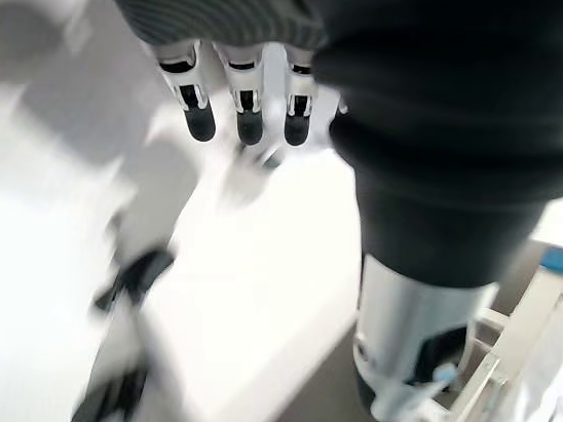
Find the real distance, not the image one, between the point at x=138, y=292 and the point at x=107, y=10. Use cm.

Estimated: 49.1 cm.

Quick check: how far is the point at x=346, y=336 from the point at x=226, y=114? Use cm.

That's roughly 90.0 cm.

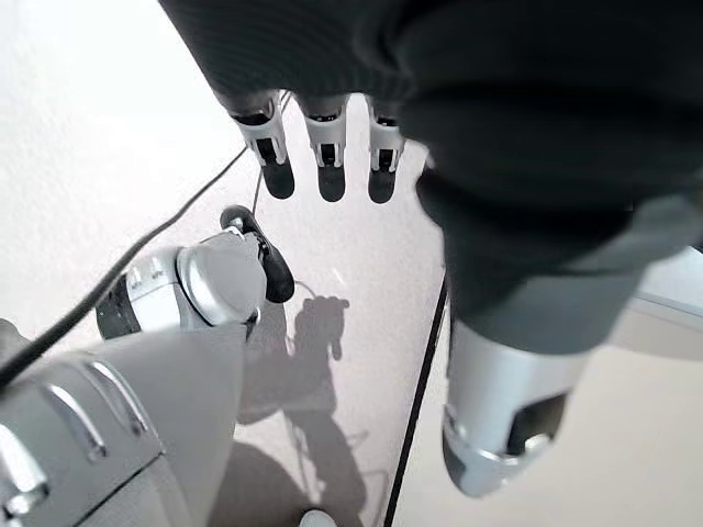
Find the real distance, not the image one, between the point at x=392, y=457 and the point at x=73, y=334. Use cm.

Estimated: 63.1 cm.

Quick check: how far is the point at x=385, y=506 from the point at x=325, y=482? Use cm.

That's roughly 14.9 cm.

